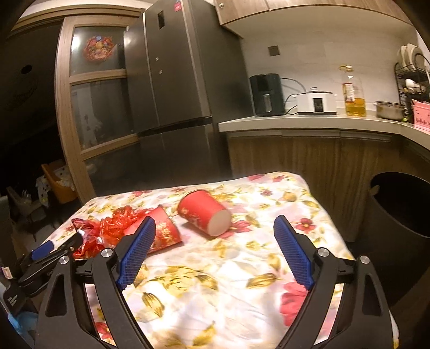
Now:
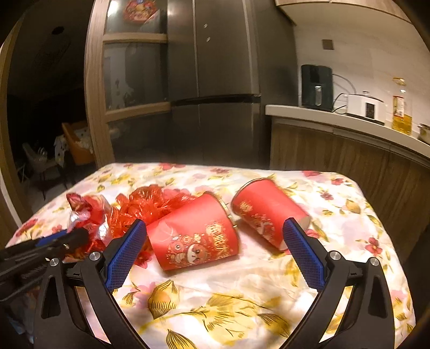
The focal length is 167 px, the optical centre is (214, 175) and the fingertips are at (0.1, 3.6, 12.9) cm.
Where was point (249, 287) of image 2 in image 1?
[190, 260]
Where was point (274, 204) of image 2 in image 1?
[203, 205]
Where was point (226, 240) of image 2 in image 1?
[170, 232]
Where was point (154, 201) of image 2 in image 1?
[127, 215]
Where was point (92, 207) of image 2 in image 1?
[93, 226]
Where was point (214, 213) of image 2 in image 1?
[161, 217]
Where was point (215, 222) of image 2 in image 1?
[161, 221]
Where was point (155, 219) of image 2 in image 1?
[129, 225]
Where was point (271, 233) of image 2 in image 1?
[200, 224]
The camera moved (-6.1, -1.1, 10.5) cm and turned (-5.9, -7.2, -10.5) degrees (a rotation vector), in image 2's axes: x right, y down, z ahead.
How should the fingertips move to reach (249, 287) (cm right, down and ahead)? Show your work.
Match in image 1: (190, 260)
Lens distortion: too large to triangulate
Estimated depth ≈ 13.1 cm
Right of the camera ≈ 3.4 cm
Down from the camera ≈ 10.8 cm
Offset = (right, down, depth) - fingertips = (3.4, 10.8, 13.1) - (0.1, 3.6, 12.9) = (3.3, 7.2, 0.2) cm
Would the fingertips close on that exact spot? no
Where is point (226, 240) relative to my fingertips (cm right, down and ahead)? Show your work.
Match in image 1: (170, 232)
Lens distortion: too large to triangulate
Estimated depth ≈ 15.3 cm
Right of the camera ≈ 1.3 cm
Down from the camera ≈ 6.4 cm
Offset = (right, down, depth) - fingertips = (1.3, 6.4, 15.3) - (0.1, 3.6, 12.9) = (1.2, 2.8, 2.4) cm
Would the fingertips close on that exact spot? no
